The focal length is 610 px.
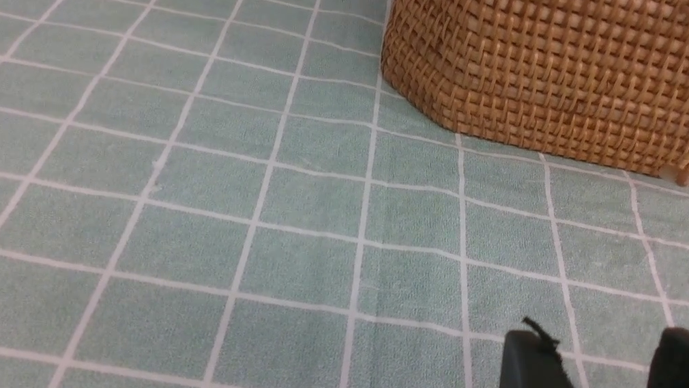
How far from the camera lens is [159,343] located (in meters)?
0.22

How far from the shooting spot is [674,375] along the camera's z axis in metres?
0.10

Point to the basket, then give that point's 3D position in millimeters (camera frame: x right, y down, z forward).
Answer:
(576, 67), at (114, -62, 303)

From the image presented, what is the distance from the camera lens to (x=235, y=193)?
276mm

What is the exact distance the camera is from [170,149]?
28.9 cm

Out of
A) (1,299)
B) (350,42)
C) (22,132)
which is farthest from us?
(350,42)

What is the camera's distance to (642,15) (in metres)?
0.28

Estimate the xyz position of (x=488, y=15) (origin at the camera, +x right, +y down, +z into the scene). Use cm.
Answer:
(6.8, -8.4, 29.2)

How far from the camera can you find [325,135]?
0.32 meters

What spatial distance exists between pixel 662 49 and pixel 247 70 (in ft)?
0.69

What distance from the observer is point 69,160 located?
27.3 cm

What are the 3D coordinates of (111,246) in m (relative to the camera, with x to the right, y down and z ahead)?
(-0.091, 0.021, 0.243)

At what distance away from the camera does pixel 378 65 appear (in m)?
0.37

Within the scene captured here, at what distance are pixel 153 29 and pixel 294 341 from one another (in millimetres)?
215

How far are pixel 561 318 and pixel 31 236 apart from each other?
0.21m

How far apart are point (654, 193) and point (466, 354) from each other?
0.17 meters

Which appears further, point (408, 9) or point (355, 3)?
point (355, 3)

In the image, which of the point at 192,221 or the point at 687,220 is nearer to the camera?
the point at 192,221
